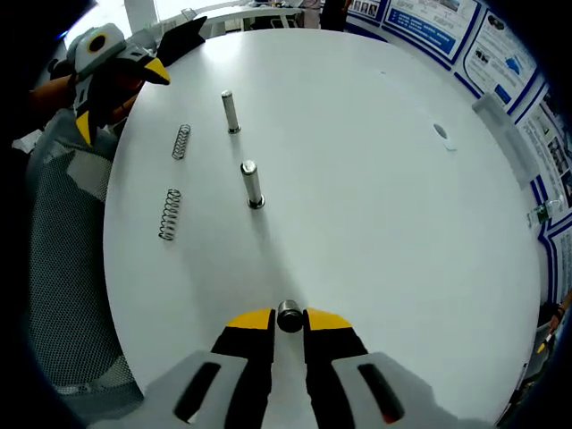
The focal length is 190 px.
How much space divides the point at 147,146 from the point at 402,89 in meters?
0.515

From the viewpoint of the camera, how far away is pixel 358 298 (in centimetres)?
15.2

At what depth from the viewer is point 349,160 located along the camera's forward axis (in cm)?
20.3

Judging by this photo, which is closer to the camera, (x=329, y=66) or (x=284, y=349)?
(x=284, y=349)

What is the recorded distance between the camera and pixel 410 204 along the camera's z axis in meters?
0.190

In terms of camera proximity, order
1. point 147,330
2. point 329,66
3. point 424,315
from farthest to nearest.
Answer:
point 329,66 > point 424,315 > point 147,330

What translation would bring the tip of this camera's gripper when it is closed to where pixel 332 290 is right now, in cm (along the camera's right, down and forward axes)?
(3.4, -0.2, 2.9)

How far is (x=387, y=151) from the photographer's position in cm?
21.5

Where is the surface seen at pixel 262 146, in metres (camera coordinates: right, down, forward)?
(-0.031, -0.086, 0.202)

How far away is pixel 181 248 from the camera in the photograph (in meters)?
0.158

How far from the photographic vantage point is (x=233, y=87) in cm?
24.8

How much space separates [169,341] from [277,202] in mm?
176

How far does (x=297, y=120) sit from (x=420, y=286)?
0.248m

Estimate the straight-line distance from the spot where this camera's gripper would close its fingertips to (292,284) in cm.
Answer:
3.0

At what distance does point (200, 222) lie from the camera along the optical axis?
0.168 metres

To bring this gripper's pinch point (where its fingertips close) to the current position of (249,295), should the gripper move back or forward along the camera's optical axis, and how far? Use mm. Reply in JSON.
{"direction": "forward", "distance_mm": 23}

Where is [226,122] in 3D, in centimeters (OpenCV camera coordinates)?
(-8.3, -12.9, 21.5)

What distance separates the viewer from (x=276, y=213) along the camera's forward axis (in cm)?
17.5

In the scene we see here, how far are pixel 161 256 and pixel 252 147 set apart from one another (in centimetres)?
15.2

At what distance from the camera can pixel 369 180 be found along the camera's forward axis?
7.70 inches

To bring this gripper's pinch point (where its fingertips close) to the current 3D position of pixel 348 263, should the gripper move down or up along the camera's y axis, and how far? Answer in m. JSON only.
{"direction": "up", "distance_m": 0.024}

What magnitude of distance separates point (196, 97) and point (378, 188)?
0.310 m

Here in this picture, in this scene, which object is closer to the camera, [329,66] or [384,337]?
[384,337]

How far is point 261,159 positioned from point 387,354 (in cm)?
24.3

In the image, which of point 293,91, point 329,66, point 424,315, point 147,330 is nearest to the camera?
point 147,330

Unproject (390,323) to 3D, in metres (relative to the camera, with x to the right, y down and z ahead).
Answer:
(0.097, 0.099, 0.144)
